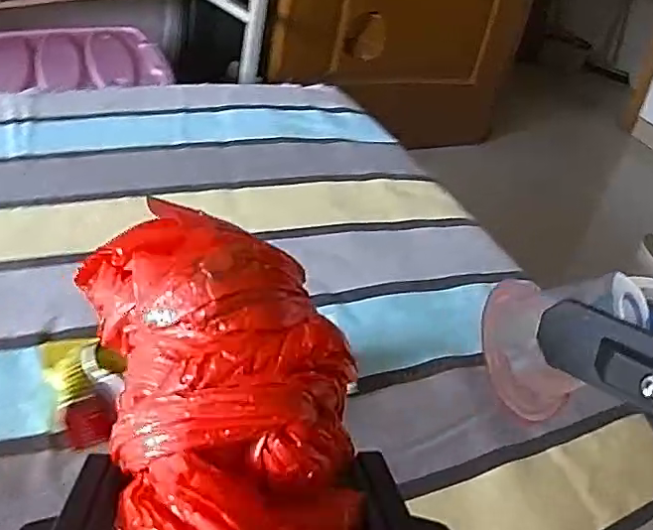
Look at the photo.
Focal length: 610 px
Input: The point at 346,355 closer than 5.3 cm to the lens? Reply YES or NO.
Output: NO.
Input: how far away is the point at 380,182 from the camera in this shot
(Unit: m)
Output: About 0.388 m from the camera.
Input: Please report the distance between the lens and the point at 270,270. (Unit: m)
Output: Close to 0.123 m.
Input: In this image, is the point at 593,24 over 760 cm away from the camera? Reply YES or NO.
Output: NO.
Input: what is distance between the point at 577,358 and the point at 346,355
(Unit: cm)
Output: Roughly 6.8 cm in a straight line.
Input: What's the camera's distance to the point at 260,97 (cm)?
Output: 45.6 cm from the camera.
